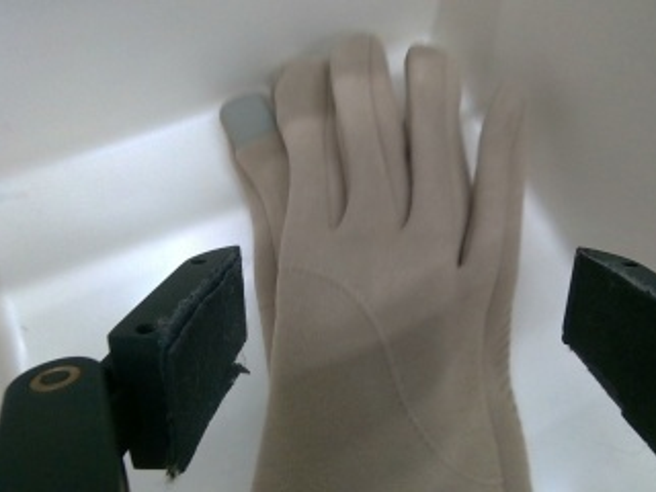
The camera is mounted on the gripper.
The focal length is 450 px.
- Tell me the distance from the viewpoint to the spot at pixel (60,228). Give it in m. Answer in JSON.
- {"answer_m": 0.194}
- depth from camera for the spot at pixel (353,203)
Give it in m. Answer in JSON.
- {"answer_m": 0.182}
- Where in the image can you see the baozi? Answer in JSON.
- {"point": null}
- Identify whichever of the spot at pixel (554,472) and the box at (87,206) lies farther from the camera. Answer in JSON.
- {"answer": "box at (87,206)"}
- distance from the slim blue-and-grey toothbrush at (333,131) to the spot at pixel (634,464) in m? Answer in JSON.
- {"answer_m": null}
